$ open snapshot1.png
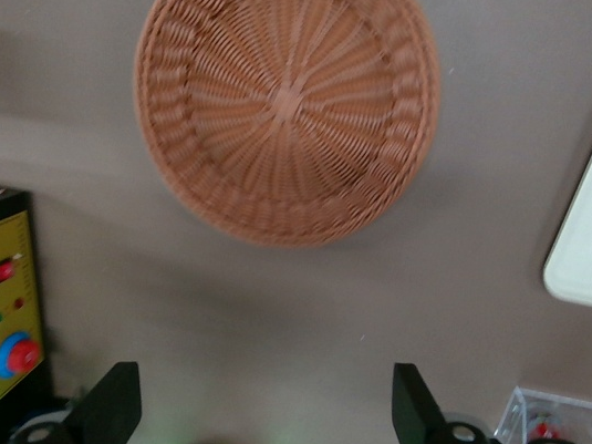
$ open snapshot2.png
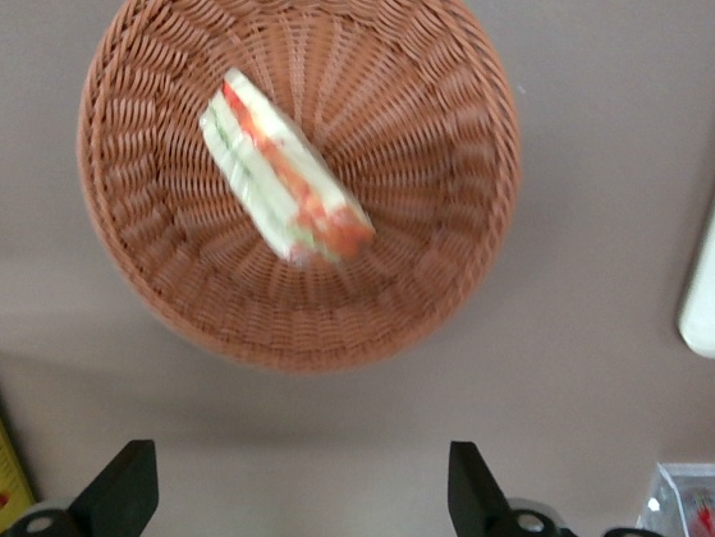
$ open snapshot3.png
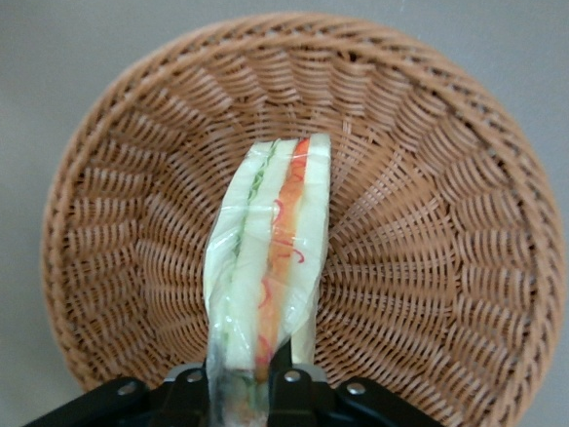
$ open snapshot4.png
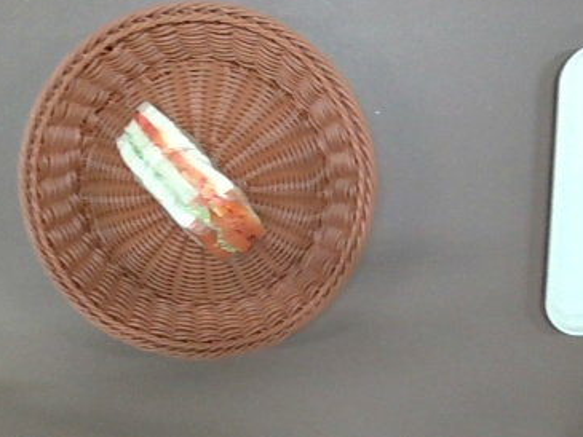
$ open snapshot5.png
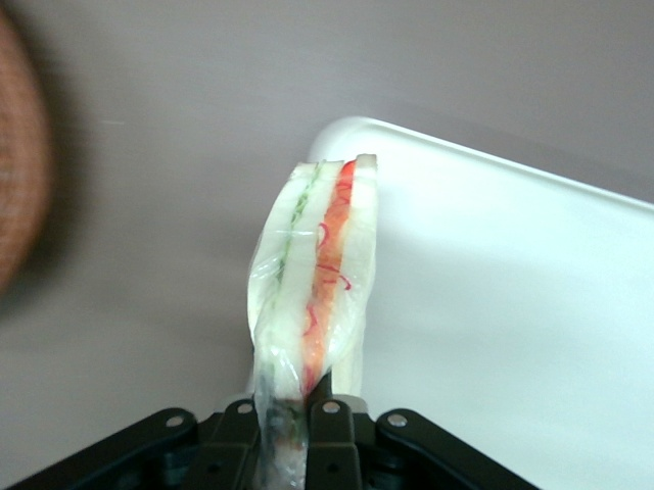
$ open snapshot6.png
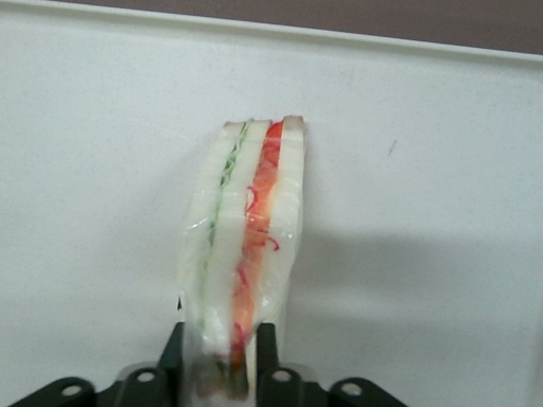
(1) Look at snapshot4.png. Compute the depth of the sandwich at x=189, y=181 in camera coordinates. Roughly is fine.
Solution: 45 cm.
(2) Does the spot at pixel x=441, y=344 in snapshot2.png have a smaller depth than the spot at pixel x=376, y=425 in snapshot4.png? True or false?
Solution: True.
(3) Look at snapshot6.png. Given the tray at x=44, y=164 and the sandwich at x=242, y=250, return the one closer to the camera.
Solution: The sandwich.
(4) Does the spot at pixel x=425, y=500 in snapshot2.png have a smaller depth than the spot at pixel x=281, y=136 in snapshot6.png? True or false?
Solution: False.
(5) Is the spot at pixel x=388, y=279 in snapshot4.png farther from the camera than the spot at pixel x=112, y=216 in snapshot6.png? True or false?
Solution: True.
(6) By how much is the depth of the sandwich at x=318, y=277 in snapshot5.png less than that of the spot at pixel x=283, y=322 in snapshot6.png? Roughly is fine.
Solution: 10 cm.
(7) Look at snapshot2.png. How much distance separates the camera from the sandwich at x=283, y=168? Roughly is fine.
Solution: 28 cm.
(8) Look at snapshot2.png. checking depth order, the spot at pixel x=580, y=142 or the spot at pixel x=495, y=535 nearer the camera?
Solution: The spot at pixel x=495, y=535.
